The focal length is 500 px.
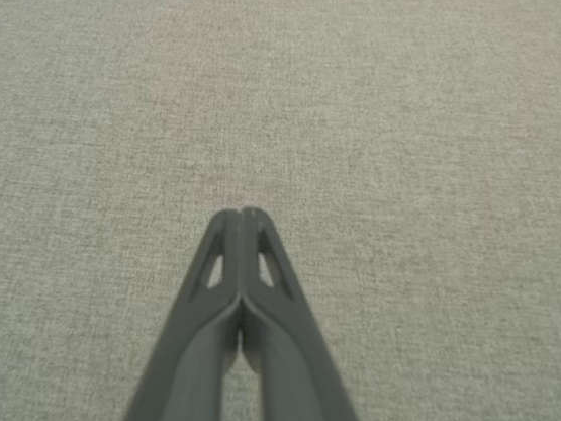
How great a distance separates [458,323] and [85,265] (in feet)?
0.395

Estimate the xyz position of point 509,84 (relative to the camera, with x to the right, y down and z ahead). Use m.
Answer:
(0.108, -0.060, 0.240)

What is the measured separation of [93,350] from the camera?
141 millimetres

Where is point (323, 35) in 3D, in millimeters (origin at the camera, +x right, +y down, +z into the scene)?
(23, -92, 256)

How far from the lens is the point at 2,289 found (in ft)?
0.484

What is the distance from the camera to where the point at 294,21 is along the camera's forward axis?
0.265 m

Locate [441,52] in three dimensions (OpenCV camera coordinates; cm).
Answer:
(8.2, -8.1, 25.6)

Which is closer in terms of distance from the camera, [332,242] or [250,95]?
[332,242]

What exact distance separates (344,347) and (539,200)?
10.0cm

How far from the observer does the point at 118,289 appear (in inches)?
6.01

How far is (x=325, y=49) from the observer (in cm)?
24.8

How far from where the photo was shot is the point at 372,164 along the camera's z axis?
19.8 cm

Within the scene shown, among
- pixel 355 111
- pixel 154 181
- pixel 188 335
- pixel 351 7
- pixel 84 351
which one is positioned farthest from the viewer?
pixel 351 7

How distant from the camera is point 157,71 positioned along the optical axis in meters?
0.224

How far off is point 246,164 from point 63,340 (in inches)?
3.61

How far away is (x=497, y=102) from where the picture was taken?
230mm

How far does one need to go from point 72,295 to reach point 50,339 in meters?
0.015

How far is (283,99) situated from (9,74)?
12.8 centimetres

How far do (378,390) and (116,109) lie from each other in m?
0.149

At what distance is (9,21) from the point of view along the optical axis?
245 mm

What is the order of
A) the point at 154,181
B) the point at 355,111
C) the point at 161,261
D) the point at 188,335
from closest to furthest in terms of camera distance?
the point at 188,335, the point at 161,261, the point at 154,181, the point at 355,111

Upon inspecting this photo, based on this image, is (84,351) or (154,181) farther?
(154,181)

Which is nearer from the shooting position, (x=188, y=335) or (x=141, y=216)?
(x=188, y=335)
